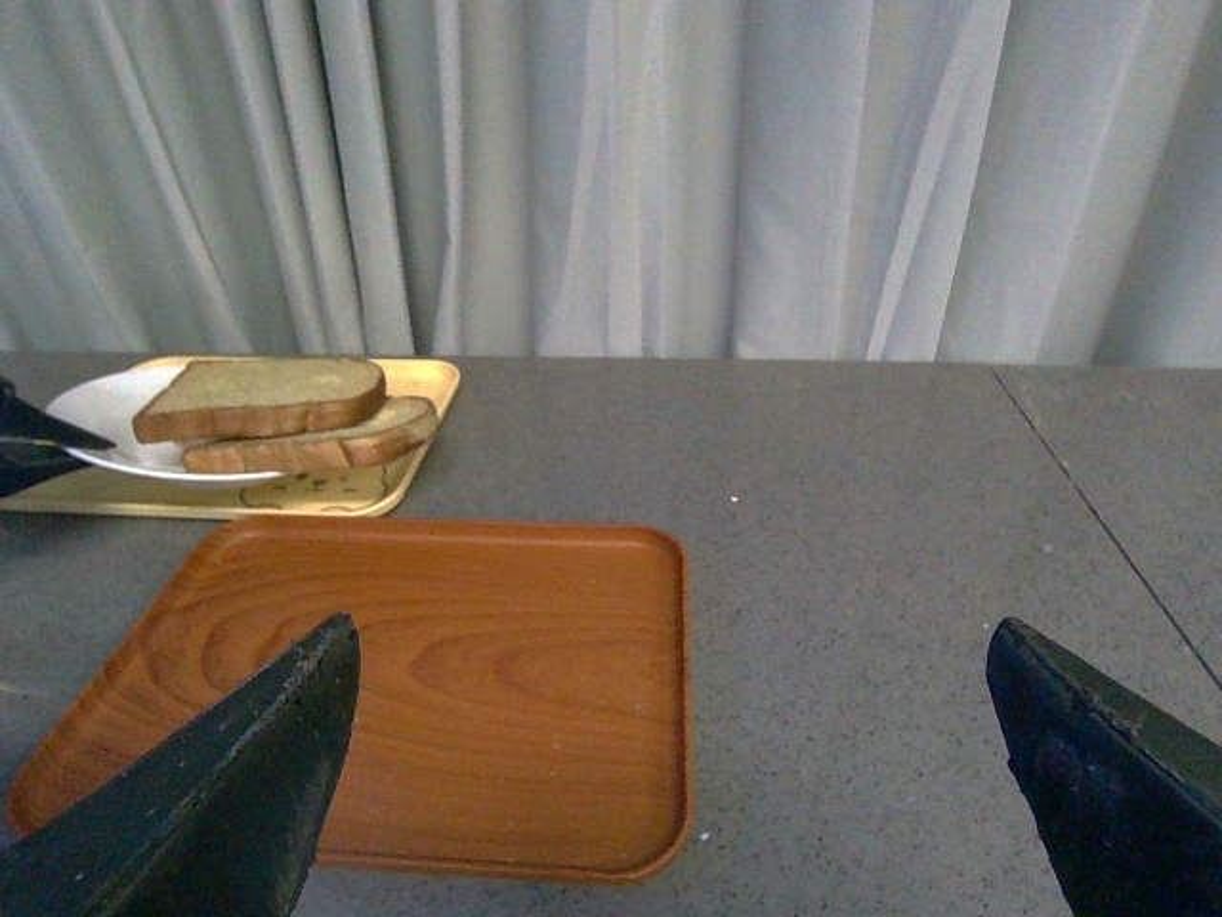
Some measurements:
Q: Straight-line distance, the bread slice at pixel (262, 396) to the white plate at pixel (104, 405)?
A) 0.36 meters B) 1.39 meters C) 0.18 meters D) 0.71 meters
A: C
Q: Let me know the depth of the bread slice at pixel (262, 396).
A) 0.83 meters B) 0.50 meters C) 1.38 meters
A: B
